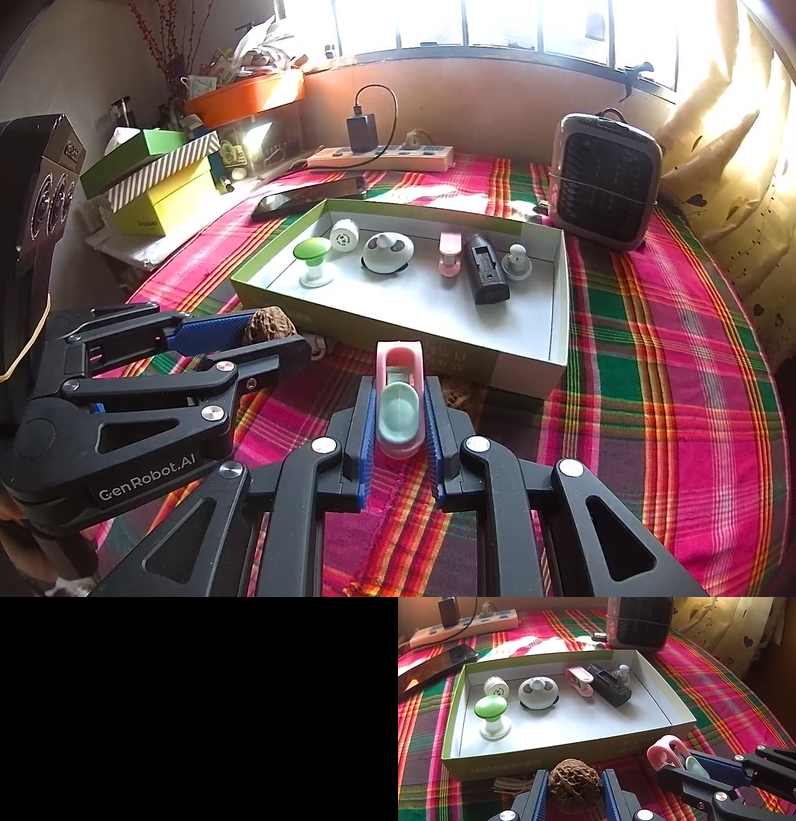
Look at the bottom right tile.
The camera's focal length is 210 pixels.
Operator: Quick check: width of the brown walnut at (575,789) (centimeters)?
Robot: To grasp the brown walnut at (575,789), the gripper must open about 3.0 cm.
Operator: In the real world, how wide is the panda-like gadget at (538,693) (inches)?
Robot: The physical width of the panda-like gadget at (538,693) comes out to 1.8 in.
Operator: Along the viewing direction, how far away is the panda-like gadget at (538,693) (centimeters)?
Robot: The panda-like gadget at (538,693) appears at a camera distance of 22.8 cm.
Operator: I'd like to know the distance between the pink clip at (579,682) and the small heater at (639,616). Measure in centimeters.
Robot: The segment joining the pink clip at (579,682) and the small heater at (639,616) has a length of 17.4 cm.
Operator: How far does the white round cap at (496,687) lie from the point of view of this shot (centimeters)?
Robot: The range from the camera to the white round cap at (496,687) is 22.0 cm.
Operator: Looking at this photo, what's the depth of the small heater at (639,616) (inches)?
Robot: Measured from the camera, the small heater at (639,616) is 12.0 in away.
